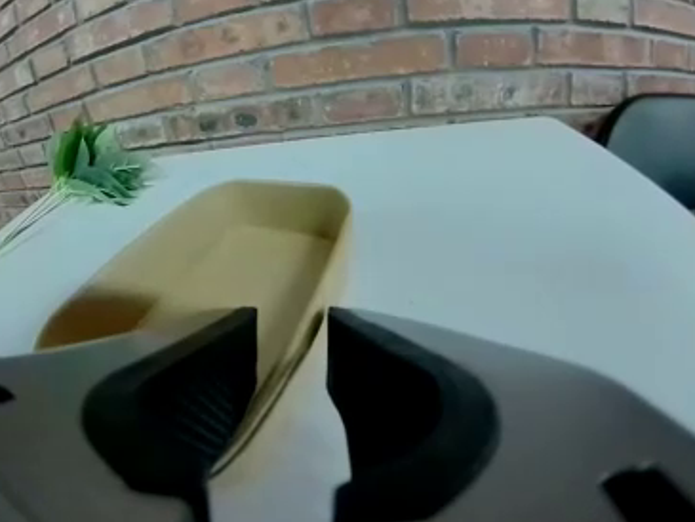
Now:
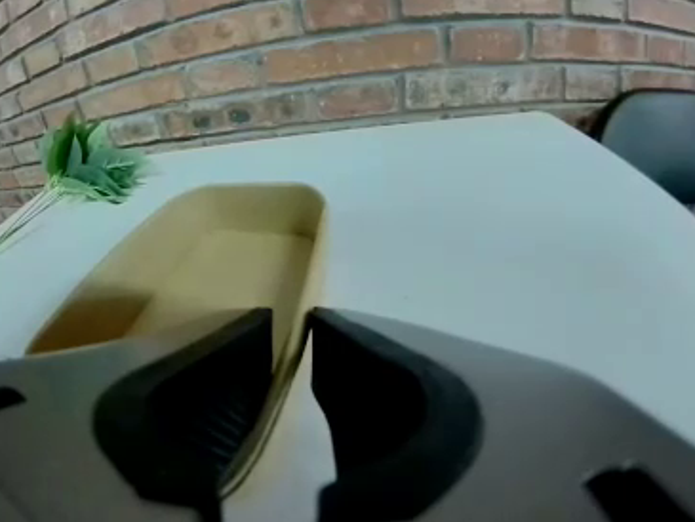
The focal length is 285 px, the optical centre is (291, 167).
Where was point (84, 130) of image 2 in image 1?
[92, 132]
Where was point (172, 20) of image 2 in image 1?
[180, 24]
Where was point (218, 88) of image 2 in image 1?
[224, 92]
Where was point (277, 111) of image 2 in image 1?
[283, 115]
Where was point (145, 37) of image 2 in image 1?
[153, 40]
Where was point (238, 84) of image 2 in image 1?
[245, 88]
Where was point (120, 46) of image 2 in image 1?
[128, 49]
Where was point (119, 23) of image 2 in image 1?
[126, 27]
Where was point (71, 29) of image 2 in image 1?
[79, 32]
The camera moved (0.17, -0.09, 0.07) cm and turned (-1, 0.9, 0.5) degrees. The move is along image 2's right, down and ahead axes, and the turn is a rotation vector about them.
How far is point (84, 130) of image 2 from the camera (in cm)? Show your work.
Same point in image 1: (92, 132)
Lens distortion: too large to triangulate
Depth ≈ 31.8 cm
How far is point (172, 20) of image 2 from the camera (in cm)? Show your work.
Same point in image 1: (180, 24)
Lens distortion: too large to triangulate
Depth ≈ 35.2 cm
